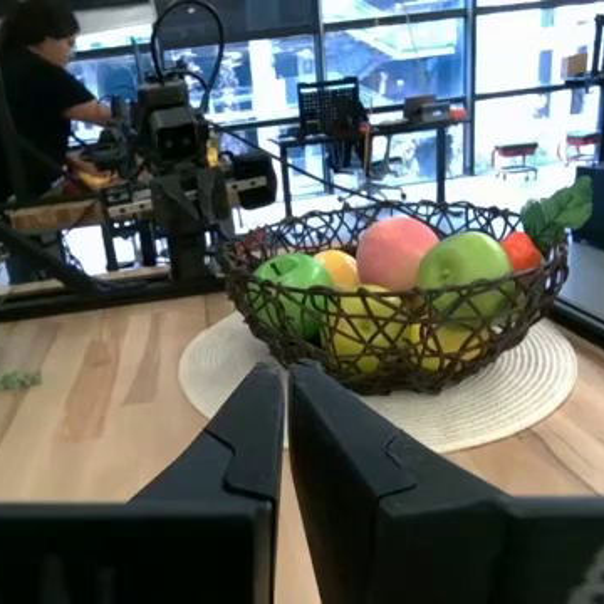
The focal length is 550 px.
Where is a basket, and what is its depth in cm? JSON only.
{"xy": [400, 341], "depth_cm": 41.1}
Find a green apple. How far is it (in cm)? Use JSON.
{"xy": [296, 269], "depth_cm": 48.7}
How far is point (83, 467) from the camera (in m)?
0.42
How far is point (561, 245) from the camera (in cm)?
44.4
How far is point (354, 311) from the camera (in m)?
0.42
